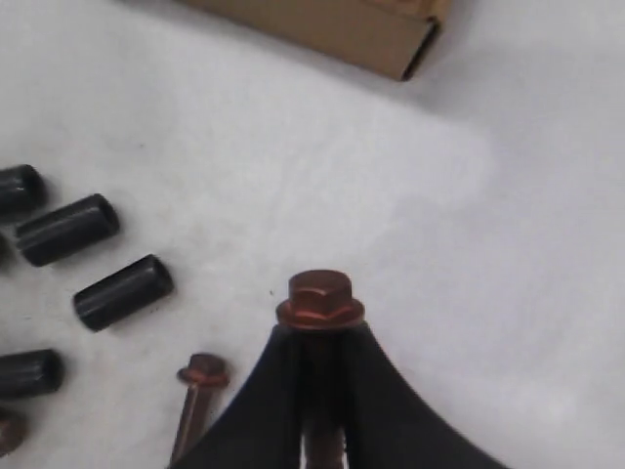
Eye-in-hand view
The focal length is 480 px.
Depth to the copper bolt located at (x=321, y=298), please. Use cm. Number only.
9.8
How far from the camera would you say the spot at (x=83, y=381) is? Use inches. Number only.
6.4
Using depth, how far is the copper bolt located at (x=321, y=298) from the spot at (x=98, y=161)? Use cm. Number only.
10.3
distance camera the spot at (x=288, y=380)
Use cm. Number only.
9.0
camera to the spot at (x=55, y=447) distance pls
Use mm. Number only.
164
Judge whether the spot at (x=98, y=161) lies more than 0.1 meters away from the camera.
yes
